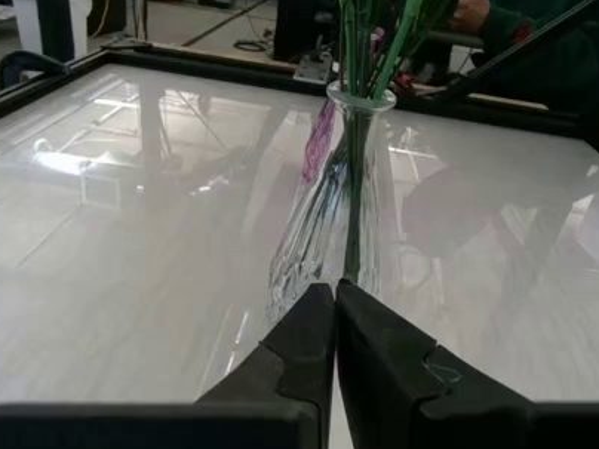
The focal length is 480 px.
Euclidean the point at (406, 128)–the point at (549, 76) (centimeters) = 31.2
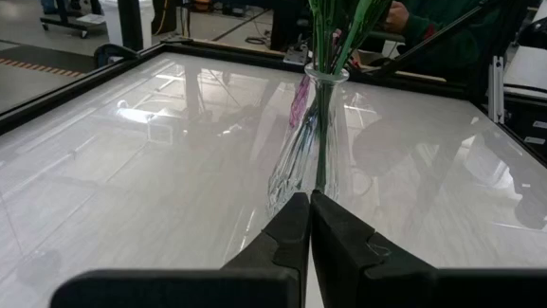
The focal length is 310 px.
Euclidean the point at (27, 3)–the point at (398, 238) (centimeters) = 692.4
